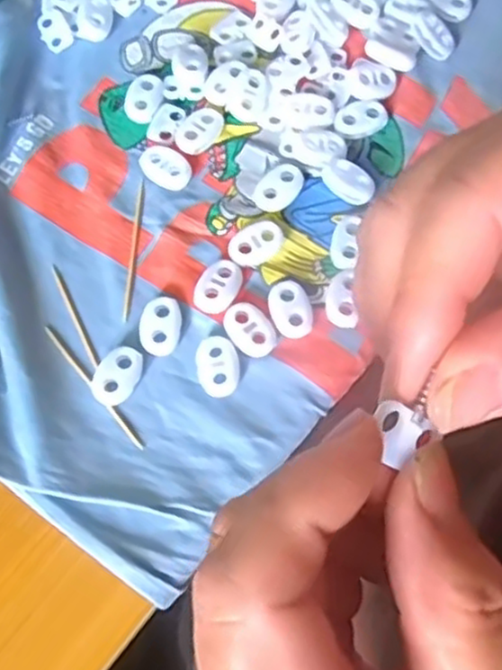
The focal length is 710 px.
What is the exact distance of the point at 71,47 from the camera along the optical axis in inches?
12.37

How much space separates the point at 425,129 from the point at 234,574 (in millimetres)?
230

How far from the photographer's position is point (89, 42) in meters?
0.313

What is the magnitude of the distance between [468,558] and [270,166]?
19.5cm

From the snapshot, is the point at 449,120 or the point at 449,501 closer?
the point at 449,501

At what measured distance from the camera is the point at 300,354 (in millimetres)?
265

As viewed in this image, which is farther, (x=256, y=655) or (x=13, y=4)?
(x=13, y=4)

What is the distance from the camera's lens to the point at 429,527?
13.6 centimetres

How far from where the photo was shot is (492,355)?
137mm

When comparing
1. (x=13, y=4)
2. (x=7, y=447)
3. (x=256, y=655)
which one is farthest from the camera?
(x=13, y=4)

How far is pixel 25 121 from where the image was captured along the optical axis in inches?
11.82

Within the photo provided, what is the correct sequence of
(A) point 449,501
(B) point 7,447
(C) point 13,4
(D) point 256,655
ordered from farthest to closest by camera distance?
(C) point 13,4 → (B) point 7,447 → (A) point 449,501 → (D) point 256,655

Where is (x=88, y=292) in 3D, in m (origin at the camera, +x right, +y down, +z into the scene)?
(-0.064, -0.017, 0.278)

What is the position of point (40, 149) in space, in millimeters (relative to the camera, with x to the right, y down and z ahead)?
(-88, -77, 296)

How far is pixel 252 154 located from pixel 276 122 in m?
0.018

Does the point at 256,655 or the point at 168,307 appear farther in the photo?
the point at 168,307

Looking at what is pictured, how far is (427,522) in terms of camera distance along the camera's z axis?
0.447 feet

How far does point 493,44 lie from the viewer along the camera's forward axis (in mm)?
311

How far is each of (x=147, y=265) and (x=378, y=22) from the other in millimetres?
146

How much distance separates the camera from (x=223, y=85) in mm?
301

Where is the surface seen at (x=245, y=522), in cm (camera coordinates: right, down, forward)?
(-0.1, 3.2, 12.3)

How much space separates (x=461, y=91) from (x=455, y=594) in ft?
0.768

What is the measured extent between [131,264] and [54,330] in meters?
0.039
